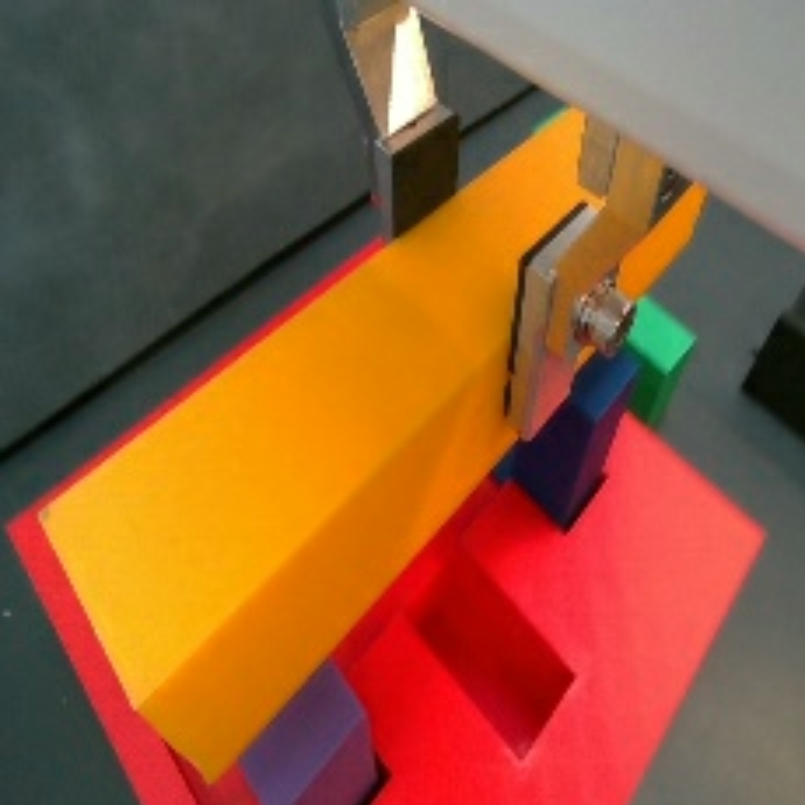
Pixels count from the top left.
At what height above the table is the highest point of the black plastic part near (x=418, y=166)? 19 cm
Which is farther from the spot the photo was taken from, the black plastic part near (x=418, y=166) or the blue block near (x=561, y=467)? The blue block
